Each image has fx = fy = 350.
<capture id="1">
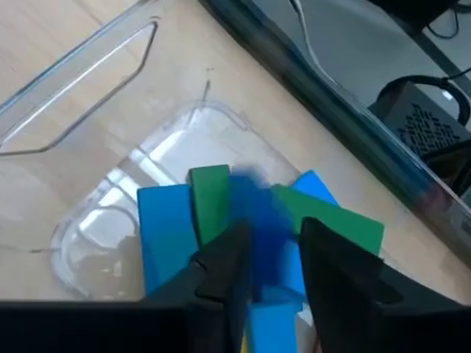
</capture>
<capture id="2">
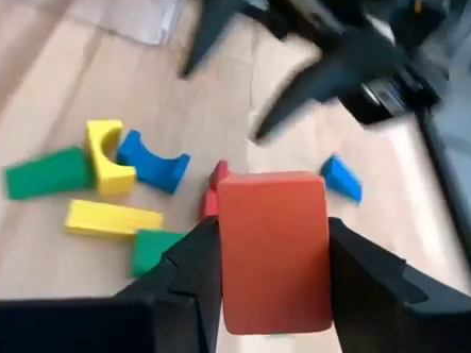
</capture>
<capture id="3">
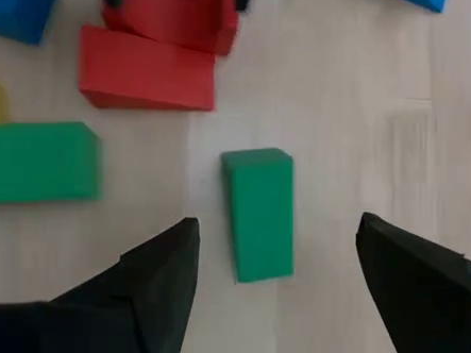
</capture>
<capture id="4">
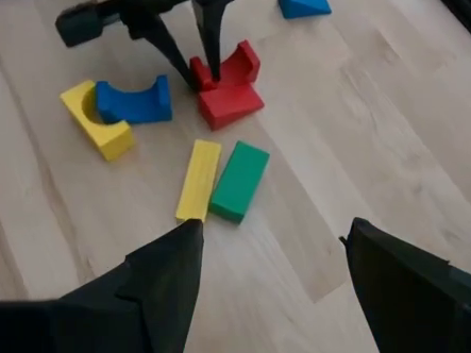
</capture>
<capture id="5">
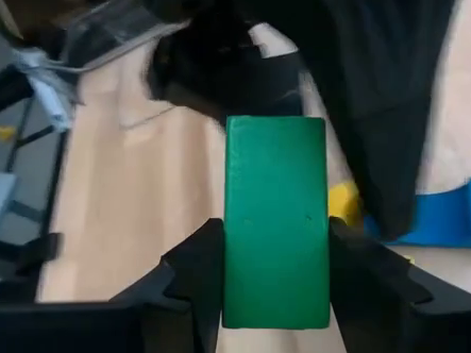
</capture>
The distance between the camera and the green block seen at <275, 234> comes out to 9.3 cm.
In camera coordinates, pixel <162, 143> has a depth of 32.9 cm.
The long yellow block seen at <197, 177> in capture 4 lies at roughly 29.1 cm from the camera.
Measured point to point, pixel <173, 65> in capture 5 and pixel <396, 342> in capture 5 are 11.9 cm apart.
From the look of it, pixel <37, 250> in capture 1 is 19.4 cm from the camera.
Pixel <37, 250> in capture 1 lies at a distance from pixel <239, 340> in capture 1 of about 16.0 cm.
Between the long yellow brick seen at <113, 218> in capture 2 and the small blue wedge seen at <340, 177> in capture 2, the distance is 25.1 cm.
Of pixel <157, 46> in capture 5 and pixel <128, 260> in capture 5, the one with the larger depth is pixel <128, 260> in capture 5.
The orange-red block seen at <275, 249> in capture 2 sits 9.1 cm from the camera.
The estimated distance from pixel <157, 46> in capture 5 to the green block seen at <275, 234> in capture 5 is 10.0 cm.
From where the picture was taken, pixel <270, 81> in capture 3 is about 18.2 cm away.
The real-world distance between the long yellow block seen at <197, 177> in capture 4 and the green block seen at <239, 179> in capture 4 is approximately 3.8 cm.
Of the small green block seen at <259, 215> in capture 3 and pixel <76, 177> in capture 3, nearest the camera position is pixel <76, 177> in capture 3.
